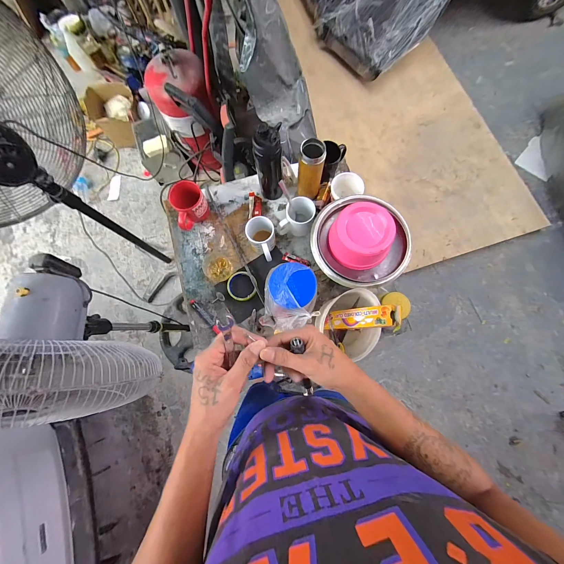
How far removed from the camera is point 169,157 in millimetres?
1537

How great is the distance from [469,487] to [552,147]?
2414 millimetres

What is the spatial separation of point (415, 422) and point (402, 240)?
447mm

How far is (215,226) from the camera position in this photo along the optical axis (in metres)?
0.798

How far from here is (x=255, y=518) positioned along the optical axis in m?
0.231

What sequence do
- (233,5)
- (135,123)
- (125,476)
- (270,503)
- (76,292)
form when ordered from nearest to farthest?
(270,503), (76,292), (233,5), (125,476), (135,123)

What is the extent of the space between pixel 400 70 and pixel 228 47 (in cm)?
125.9

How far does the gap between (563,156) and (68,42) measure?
3430 millimetres

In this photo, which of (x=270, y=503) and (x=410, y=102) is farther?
(x=410, y=102)

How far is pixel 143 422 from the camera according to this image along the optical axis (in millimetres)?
1380

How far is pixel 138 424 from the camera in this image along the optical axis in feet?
4.510

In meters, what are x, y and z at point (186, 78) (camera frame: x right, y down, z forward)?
(-0.440, -0.943, 1.152)

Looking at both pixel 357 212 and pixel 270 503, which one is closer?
pixel 270 503

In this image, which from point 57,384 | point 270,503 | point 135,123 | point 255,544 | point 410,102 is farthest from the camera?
point 410,102

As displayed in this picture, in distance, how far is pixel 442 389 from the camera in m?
1.359

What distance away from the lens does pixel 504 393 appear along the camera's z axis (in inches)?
53.70

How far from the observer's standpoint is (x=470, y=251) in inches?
59.72

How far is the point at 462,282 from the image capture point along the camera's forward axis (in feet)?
4.927

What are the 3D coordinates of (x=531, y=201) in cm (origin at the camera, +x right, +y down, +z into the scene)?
(152.8, -49.6, 152.4)

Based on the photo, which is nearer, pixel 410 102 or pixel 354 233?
pixel 354 233

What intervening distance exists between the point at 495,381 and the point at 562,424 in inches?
15.16

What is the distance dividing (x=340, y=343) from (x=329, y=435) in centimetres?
33.3

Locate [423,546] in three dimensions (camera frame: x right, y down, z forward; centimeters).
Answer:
(10.5, 19.7, 18.5)
